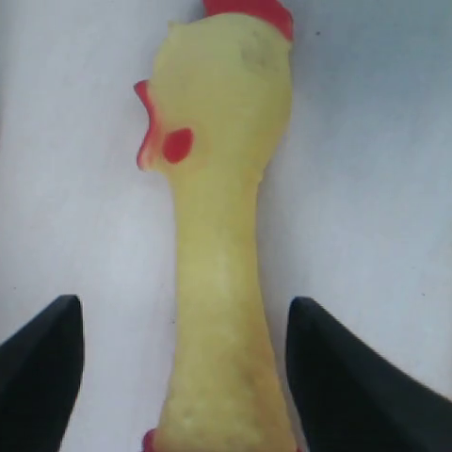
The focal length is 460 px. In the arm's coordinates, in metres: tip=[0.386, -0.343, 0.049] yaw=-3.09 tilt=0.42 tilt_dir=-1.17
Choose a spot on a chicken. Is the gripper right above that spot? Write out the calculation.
Chicken: pixel (215, 96)
Spot straight below the gripper: (193, 317)
Gap right in the image ≈ 0.005 m
Gap up in the image ≈ 0.067 m
Image right, in the arm's axes = (cos(yaw), sin(yaw)) = (cos(-3.09), sin(-3.09)) = (-0.999, -0.052)
Image up, in the arm's axes = (-sin(yaw), cos(yaw)) = (0.052, -0.999)
Move = gap right · image right + gap up · image up = 0.005 · (-0.999, -0.052) + 0.067 · (0.052, -0.999) = (-0.002, -0.067) m
Target = tip + move = (0.386, -0.343) + (-0.002, -0.067) = (0.384, -0.410) m
Length of the move = √((-0.002)² + (-0.067)²) = 0.067 m
Lined up (within 0.02 m)? 0.067 ≥ 0.02, so no
